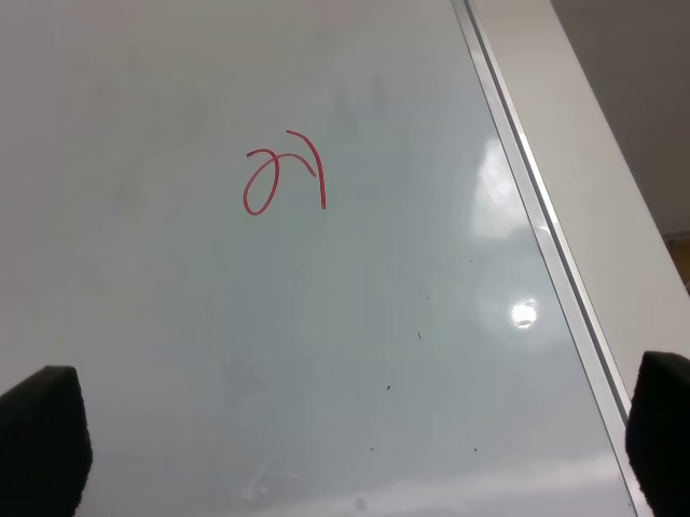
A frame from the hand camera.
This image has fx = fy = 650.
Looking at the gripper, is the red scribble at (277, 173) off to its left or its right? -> left
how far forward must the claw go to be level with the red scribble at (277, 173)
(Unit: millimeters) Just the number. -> 349
